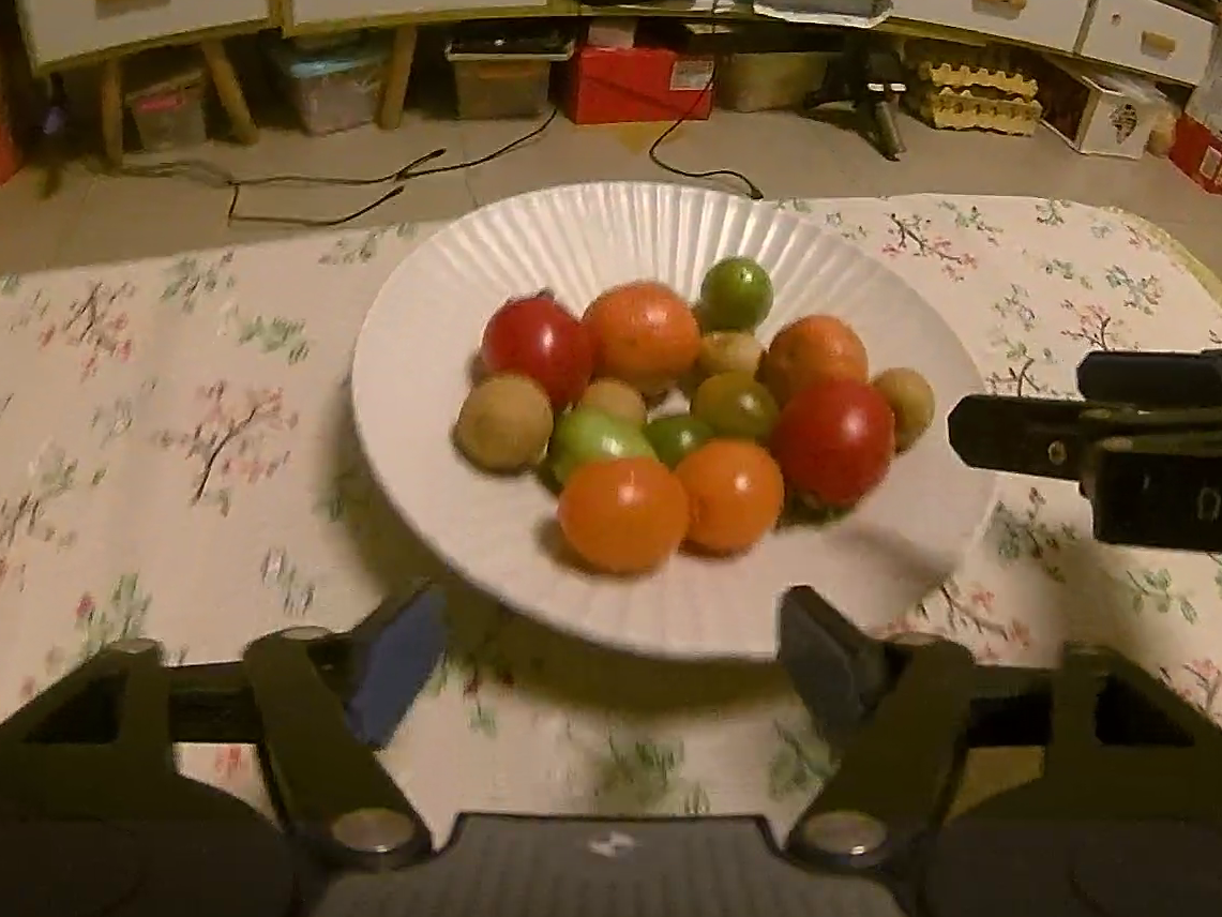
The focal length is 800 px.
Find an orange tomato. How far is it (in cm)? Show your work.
Position in the image: (620, 511)
Endpoints: (559, 524), (689, 510)
Span in the image = √((689 − 559)² + (524 − 510)²) = 131 px
Actual span ≈ 3.5 cm
Distance from the camera = focal length × actual span ÷ span in the image = 800 × 3.5 ÷ 131 = 21.4 cm
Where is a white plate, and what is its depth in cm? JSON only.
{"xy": [578, 240], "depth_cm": 30.8}
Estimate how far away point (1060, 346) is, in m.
0.339
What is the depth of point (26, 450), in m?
0.243
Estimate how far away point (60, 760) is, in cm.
6.0
